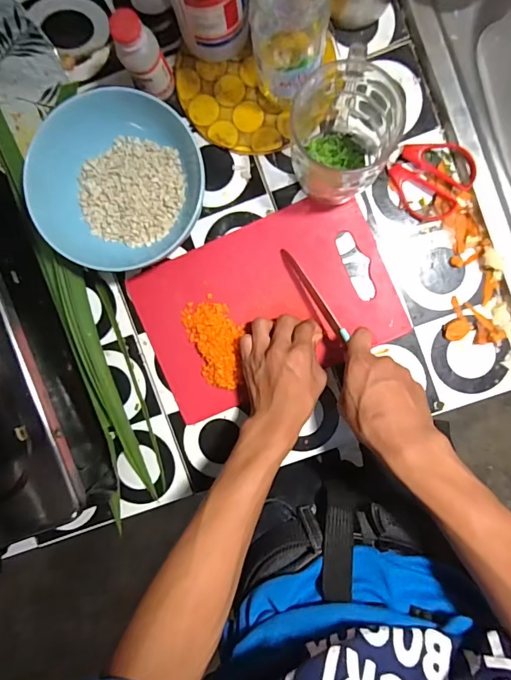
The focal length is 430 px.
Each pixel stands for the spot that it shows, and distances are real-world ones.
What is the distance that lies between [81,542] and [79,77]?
1.222 meters

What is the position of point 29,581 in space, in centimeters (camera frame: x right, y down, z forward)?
(-64.8, 69.1, 126.0)

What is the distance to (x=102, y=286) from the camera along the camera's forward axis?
49.7 centimetres

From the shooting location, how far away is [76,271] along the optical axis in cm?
47.3

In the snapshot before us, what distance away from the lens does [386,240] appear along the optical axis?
46.9cm

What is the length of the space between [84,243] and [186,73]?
21.6 cm

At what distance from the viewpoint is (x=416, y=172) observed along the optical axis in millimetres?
452

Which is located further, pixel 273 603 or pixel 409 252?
pixel 409 252

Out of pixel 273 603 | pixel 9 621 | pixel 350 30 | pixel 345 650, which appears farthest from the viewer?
pixel 9 621

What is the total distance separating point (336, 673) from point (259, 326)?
0.935ft

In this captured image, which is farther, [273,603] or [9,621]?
[9,621]

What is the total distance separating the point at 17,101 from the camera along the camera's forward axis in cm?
47.8

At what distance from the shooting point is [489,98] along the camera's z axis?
514 mm

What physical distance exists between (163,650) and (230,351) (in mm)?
266

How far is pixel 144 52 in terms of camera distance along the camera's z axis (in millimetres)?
393

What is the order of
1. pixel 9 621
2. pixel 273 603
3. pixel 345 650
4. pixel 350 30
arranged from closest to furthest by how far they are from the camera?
1. pixel 345 650
2. pixel 273 603
3. pixel 350 30
4. pixel 9 621

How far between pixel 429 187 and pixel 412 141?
0.054m

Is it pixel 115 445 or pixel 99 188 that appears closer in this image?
pixel 99 188

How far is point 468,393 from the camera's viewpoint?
1.558ft

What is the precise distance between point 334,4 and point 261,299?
0.309m

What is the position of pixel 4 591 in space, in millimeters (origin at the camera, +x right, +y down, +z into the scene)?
(-710, 710, 1247)

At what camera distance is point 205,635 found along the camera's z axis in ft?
1.066

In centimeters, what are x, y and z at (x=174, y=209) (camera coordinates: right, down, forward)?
(-8.7, -14.1, 45.8)
